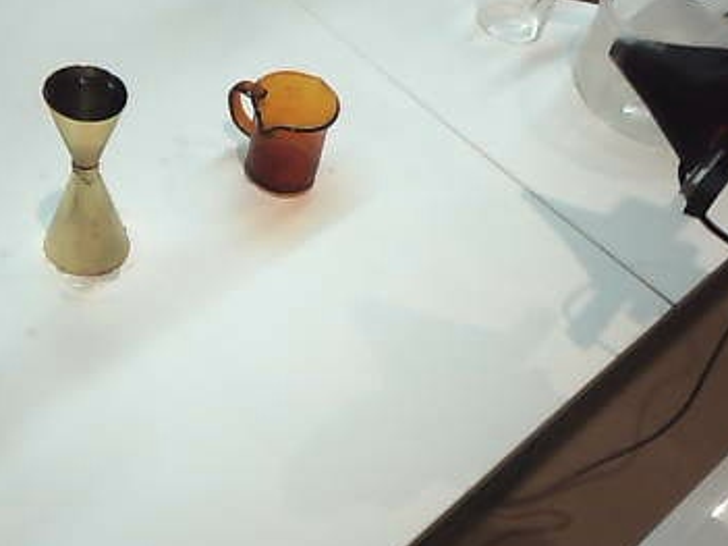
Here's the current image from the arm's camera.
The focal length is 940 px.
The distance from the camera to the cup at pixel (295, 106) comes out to 63.3 centimetres.
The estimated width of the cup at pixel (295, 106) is 5.7 centimetres.
